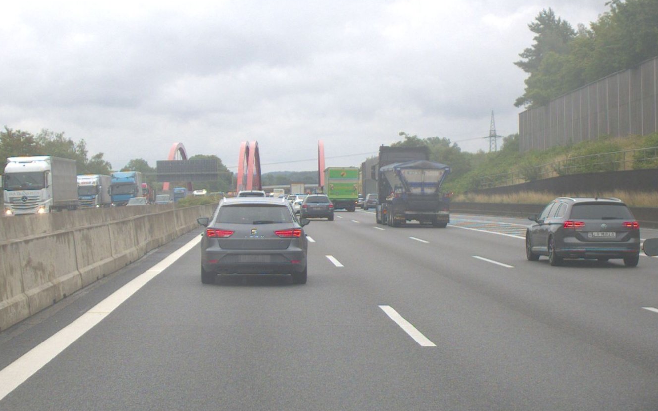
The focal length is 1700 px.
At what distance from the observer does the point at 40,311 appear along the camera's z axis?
19.9 m

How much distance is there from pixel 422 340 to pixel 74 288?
23.8ft

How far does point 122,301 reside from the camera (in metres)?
23.3

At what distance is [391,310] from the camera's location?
2194cm

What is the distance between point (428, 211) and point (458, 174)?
78.6 inches

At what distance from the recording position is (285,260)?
25.0 metres

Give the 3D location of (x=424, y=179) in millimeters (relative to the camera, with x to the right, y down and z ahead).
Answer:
(4138, -1093, 73513)

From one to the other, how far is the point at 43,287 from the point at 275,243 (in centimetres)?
545

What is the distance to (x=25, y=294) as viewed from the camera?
1897 cm

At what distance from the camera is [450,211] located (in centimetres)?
7379

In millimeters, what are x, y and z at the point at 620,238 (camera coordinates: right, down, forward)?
(5678, 627, 33386)

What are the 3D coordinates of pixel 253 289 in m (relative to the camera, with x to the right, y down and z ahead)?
(-1.15, 1.27, 25.92)

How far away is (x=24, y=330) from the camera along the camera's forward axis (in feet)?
59.8

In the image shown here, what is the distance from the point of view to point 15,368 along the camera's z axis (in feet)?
47.3

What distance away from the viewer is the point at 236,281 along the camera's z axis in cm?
2815
